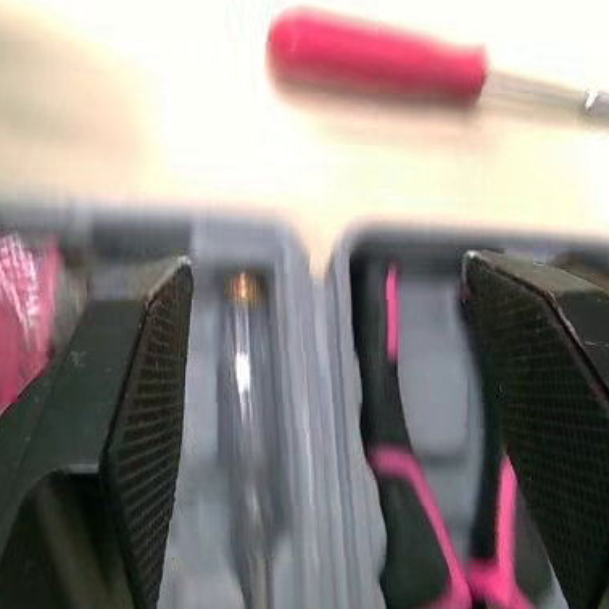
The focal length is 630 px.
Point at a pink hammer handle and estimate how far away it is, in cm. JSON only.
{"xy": [316, 45], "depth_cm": 22.9}
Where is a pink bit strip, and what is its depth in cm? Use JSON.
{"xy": [389, 459], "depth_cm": 17.2}
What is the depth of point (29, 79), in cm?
20.8
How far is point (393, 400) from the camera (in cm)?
18.0
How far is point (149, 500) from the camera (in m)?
0.068
